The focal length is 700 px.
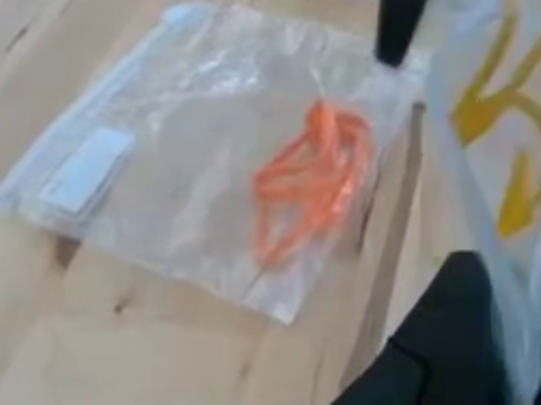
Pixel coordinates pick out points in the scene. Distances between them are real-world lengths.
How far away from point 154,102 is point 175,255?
0.09 m

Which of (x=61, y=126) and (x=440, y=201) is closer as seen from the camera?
(x=440, y=201)

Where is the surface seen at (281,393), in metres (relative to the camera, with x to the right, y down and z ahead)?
(0.005, 0.068, 0.257)

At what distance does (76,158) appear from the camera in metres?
0.34

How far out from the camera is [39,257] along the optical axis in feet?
1.02

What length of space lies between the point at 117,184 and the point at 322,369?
0.13 m

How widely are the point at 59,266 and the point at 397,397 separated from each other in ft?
0.86

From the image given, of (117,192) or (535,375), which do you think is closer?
(535,375)

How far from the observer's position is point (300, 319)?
274 mm

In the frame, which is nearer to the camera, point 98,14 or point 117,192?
point 117,192

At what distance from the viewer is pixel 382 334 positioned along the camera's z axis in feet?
0.87

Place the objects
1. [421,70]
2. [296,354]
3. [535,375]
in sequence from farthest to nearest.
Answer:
[421,70] > [296,354] > [535,375]

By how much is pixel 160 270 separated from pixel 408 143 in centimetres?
12.2

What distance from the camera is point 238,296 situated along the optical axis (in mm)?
283

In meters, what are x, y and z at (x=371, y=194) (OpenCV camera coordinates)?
(0.045, -0.003, 0.306)

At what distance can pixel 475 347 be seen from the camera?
72 millimetres

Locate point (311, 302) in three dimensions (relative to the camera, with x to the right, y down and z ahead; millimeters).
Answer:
(17, 39, 278)

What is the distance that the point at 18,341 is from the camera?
11.33 inches

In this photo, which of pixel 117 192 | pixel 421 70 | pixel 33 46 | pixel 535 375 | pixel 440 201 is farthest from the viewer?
pixel 33 46

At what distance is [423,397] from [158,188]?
0.881ft

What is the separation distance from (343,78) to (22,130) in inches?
6.09

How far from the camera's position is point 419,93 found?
0.34 m

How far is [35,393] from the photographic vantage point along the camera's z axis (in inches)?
10.75
